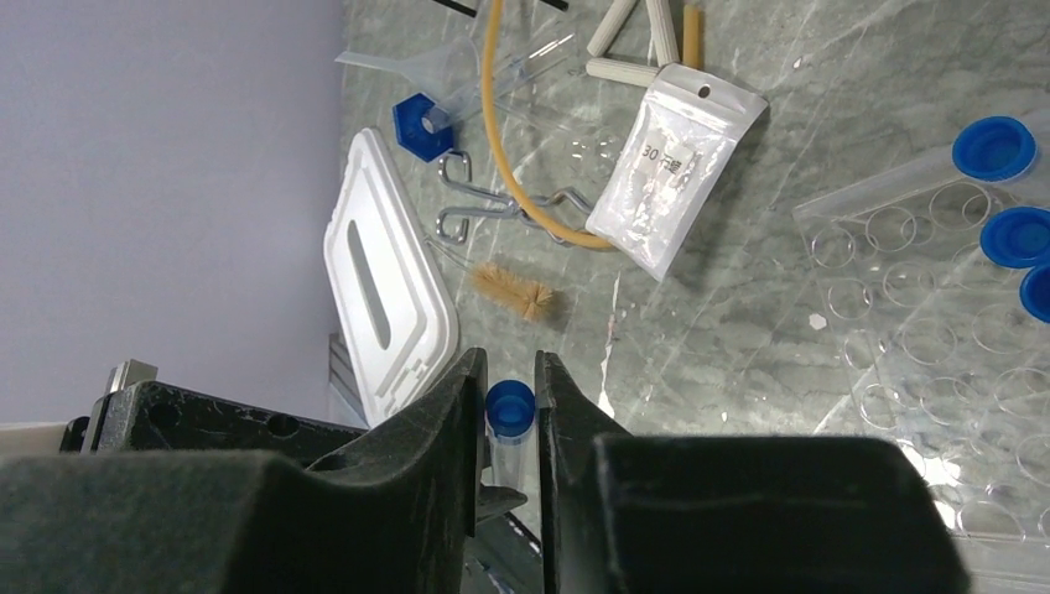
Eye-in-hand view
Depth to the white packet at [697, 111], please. I'd estimate 0.252 m.
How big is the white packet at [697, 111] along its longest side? 0.094 m, roughly.
